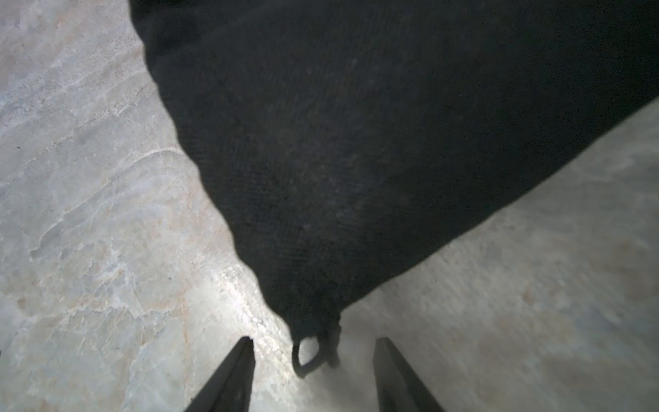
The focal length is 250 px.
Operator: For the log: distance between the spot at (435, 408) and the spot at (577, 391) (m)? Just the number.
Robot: 0.080
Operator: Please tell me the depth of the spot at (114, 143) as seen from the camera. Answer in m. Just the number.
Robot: 0.173
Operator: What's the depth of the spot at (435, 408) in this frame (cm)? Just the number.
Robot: 6.1
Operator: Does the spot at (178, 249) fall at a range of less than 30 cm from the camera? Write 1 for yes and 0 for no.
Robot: 1
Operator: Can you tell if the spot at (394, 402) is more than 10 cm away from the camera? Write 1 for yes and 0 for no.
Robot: 0
